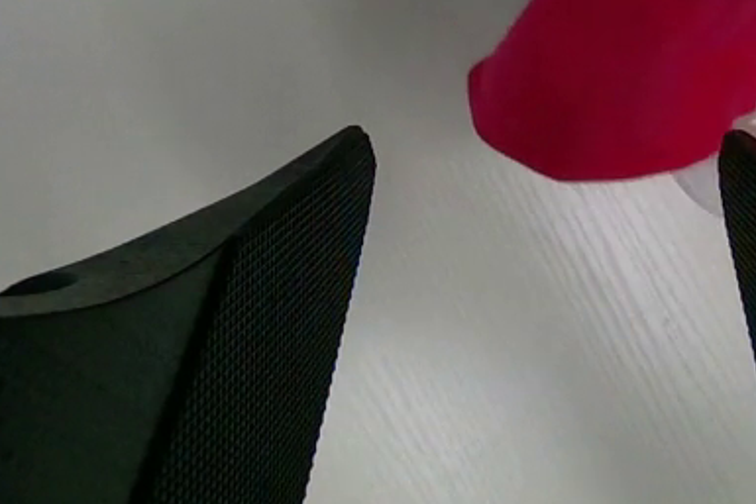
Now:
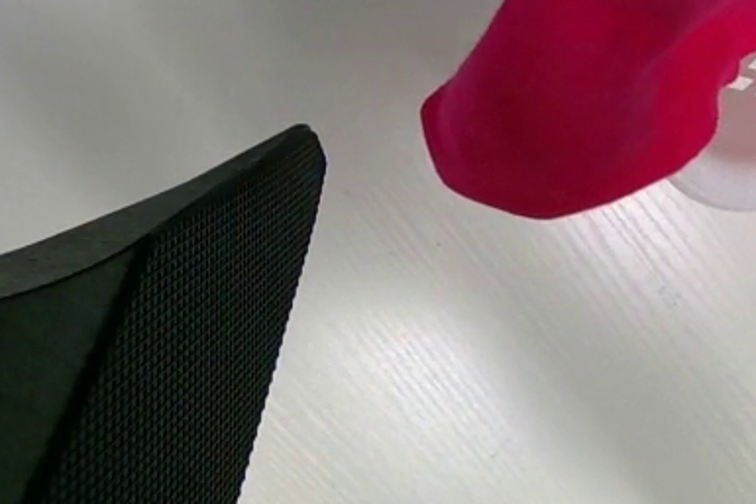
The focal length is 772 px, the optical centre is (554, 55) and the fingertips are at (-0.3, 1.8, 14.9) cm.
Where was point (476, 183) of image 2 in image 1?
[506, 137]
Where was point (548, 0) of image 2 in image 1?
out of view
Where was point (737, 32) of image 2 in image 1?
[755, 53]
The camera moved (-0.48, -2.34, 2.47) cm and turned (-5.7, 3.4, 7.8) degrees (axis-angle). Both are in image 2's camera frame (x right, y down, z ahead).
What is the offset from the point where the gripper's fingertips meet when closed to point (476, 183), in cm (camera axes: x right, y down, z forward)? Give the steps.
Match in image 1: (506, 137)
Lens distortion: small
Corrected for the turn = (506, 137) rotated by (5.7, -3.4, -7.8) degrees = (467, 69)
Disparity in y = 69 - 183 = -114 px
Pixels from centre = 69 - 55 = 14 px
Depth = (focal length · move down - pixels from centre · move ahead) / disparity = (772 · (-2.34) - 14 · 2.47) / (-114) = (-1806.48 - 34.58) / (-114) = -1841.06 / (-114) = 16.1 cm
Right of the camera = (x - centre x) · depth / focal length = (476 - 554) · 16.1 / 772 = -1.6 cm
Down from the camera = (y - centre y) · depth / focal length = (183 - 55) · 16.1 / 772 = 2.7 cm
Offset = (right, down, depth) - fingertips = (-1.6, 2.7, 16.1) - (-0.3, 1.8, 14.9) = (-1.3, 0.9, 1.2) cm
Is that point where the fingertips would close? maybe
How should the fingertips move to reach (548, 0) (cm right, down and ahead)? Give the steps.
Match in image 1: out of view, so can't triangulate
Depth ≈ 14.0 cm
Right of the camera = (x - centre x) · depth / focal length = (548 - 554) · 14.0 / 772 = -0.1 cm
Down from the camera = (y - centre y) · depth / focal length = (0 - 55) · 14.0 / 772 = -1.0 cm
Offset = (right, down, depth) - fingertips = (-0.1, -1.0, 14.0) - (-0.3, 1.8, 14.9) = (0.2, -2.8, -0.9) cm
Is that point where the fingertips would close? no
